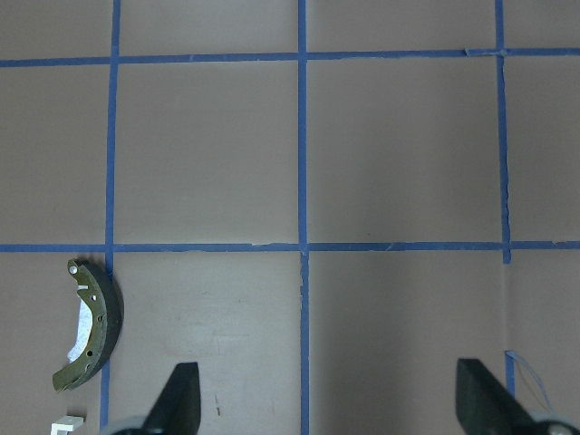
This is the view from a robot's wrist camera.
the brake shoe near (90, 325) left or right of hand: left
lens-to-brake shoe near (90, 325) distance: 49.7 centimetres
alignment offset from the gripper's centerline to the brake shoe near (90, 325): 25.5 centimetres left, 10.6 centimetres down
